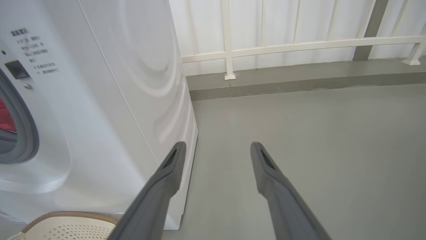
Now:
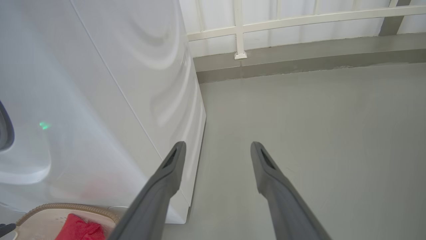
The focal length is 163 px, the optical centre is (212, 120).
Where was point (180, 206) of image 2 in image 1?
[174, 213]
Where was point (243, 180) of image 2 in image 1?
[230, 190]
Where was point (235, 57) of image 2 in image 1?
[225, 78]
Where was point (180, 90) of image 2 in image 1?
[176, 111]
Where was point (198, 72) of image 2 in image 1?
[191, 91]
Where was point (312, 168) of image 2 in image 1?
[290, 179]
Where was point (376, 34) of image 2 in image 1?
[350, 59]
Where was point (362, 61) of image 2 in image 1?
[336, 83]
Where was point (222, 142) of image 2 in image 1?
[212, 156]
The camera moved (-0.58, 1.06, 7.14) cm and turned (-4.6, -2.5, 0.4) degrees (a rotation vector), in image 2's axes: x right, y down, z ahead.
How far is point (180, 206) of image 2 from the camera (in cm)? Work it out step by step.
Match in image 1: (174, 213)
Lens distortion: small
Without the rotation = (174, 213) rotated by (4.6, 2.5, -0.4) degrees = (183, 196)
Shift in y = 196 - 206 = -10 px
Pixels from centre = 196 - 120 = 76 px
Depth = (focal length × move down - pixels from centre × move ahead) / shift = (163 × 1.06 - 76 × 7.14) / (-10) = (172.78 - 542.64) / (-10) = -369.86 / (-10) = 37.0 cm
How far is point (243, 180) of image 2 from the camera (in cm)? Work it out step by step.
Match in image 1: (230, 190)
Lens distortion: small
Without the rotation = (230, 190) rotated by (4.6, 2.5, -0.4) degrees = (237, 175)
Shift in x = 237 - 243 = -6 px, too small to triangulate
Depth ≈ 46.8 cm
